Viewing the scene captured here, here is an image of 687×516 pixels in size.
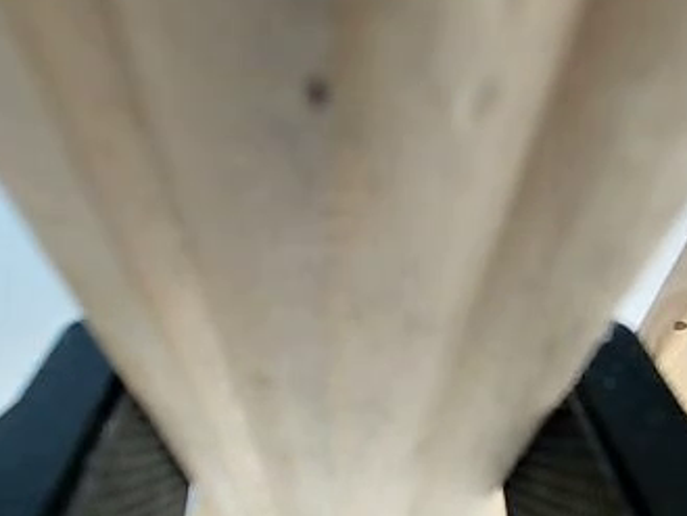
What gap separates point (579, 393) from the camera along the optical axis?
63mm

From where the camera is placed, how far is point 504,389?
0.206 ft

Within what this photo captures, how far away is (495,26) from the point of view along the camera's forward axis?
0.144ft

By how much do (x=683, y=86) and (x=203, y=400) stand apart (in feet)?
0.164

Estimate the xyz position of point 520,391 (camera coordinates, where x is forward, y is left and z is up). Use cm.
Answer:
(6.3, -1.8, -1.3)

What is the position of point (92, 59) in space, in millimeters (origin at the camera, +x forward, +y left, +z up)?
(45, 18, 14)

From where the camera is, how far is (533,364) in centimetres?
6.1

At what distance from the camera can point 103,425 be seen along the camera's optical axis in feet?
0.197

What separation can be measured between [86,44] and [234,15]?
1.1 centimetres

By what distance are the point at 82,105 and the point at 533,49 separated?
0.108 ft

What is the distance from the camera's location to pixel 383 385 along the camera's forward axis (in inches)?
2.39

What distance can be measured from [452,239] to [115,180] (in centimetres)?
2.8

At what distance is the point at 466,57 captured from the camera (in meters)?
0.045

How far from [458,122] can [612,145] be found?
1.2 cm

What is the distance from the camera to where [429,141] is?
48 millimetres

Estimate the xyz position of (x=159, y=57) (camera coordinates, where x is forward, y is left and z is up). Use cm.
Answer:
(4.5, 1.3, 1.4)

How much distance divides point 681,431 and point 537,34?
0.040m

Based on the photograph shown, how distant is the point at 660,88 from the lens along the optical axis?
0.046 meters
